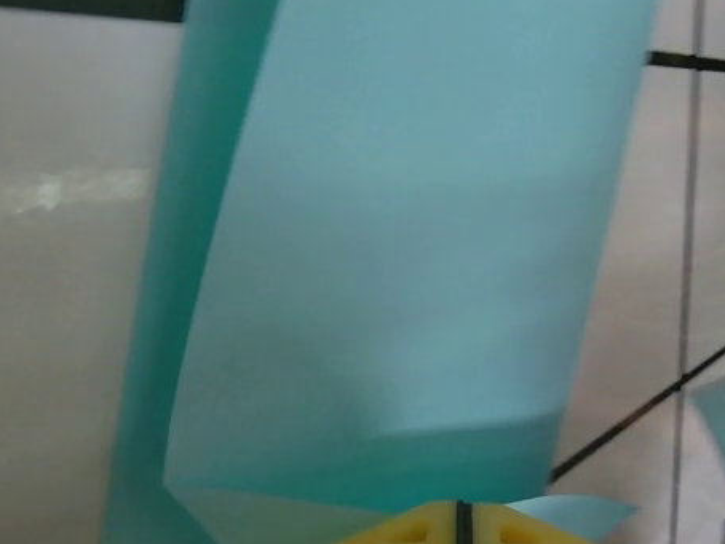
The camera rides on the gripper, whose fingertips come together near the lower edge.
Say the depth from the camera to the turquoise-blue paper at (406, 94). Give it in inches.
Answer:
approx. 4.1in
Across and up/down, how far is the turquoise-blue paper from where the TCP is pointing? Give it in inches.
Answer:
left: 0.4in, up: 2.2in
